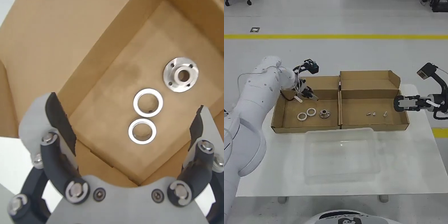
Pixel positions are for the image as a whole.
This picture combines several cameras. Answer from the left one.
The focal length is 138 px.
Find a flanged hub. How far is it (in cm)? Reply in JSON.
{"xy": [175, 81], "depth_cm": 21.1}
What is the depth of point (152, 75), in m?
0.232
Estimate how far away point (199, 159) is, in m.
0.075
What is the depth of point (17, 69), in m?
0.258
